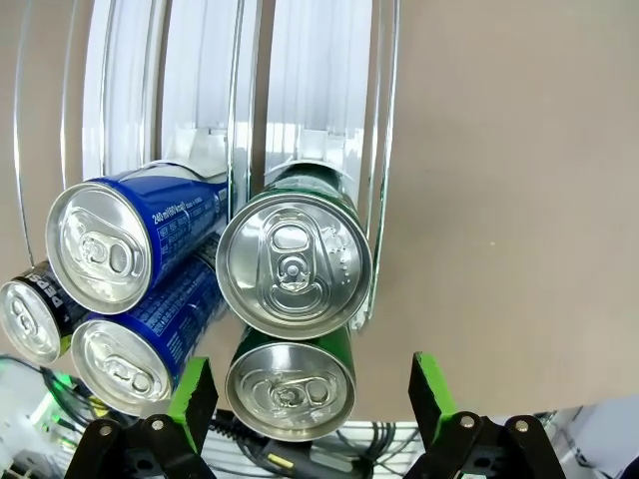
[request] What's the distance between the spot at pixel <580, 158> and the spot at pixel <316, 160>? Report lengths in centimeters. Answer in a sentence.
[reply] The real-world distance between the spot at pixel <580, 158> and the spot at pixel <316, 160> is approximately 21.6 cm.
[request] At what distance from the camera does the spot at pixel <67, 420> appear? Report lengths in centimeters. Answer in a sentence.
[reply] Measured from the camera, the spot at pixel <67, 420> is 48.0 cm away.
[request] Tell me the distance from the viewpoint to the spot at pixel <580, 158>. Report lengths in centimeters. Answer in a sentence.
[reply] The camera is separated from the spot at pixel <580, 158> by 23.7 cm.
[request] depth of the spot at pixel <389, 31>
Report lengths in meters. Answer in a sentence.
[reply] The spot at pixel <389, 31> appears at a camera distance of 0.214 m.
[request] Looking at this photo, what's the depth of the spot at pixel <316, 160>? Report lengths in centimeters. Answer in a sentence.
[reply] The spot at pixel <316, 160> has a depth from the camera of 23.1 cm.
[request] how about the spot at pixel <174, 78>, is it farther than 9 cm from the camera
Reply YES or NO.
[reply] YES.
